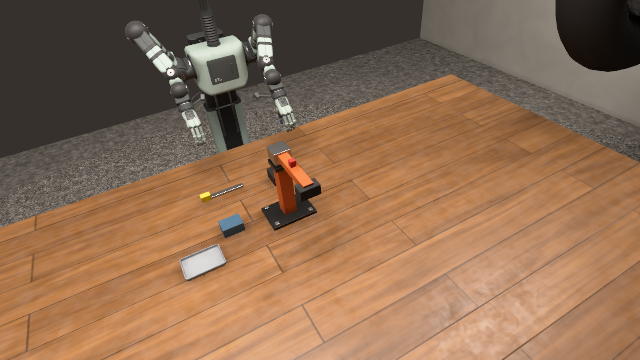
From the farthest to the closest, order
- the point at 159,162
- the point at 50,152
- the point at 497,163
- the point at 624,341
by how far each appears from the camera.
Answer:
1. the point at 50,152
2. the point at 159,162
3. the point at 497,163
4. the point at 624,341

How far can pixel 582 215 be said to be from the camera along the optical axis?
135.7cm

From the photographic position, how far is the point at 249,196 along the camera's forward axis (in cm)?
155.7

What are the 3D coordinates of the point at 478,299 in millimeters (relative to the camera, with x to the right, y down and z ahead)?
(474, 357, 1128)

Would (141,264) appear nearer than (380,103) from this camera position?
Yes

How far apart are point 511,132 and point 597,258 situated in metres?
0.748

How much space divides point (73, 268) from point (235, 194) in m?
0.622

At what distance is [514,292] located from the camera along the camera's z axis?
1.138 m

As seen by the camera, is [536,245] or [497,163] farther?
[497,163]

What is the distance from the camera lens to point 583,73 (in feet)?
11.319

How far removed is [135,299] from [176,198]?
48.0cm

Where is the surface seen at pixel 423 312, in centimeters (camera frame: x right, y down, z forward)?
(30.4, 38.9, 110.7)

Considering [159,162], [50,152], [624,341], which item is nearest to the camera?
[624,341]

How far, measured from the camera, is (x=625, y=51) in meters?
1.637

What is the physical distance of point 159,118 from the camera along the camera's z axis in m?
3.883

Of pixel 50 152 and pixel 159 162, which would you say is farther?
pixel 50 152

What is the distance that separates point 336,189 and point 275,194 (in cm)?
25.2

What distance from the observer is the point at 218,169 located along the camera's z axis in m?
1.714

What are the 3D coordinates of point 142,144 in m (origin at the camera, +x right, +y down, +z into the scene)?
(-1.654, -0.331, 3.518)

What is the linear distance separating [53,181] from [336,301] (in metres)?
3.062

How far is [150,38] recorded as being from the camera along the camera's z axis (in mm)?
1521

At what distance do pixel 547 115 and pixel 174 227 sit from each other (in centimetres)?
339.3

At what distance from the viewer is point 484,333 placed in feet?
3.434
